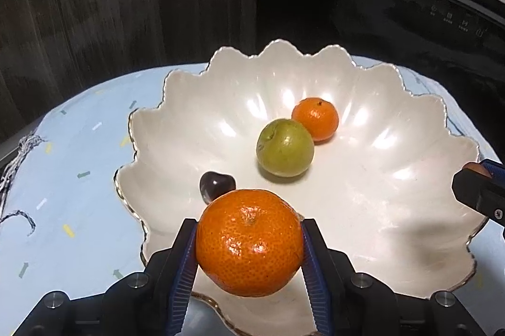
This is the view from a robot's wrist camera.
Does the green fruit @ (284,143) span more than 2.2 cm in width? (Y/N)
Y
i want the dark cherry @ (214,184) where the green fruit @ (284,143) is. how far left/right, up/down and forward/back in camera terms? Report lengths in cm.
5.4 cm right, 3.1 cm up, 0.3 cm forward
